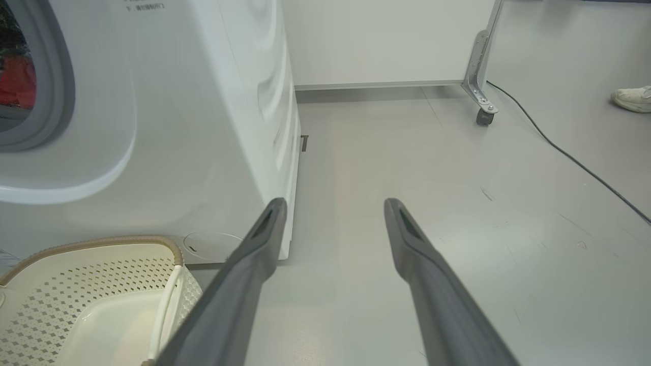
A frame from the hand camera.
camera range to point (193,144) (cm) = 26.6
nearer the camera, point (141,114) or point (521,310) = point (141,114)
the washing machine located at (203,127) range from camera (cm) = 25.1
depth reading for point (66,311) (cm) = 40.0
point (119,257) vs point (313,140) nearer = point (119,257)
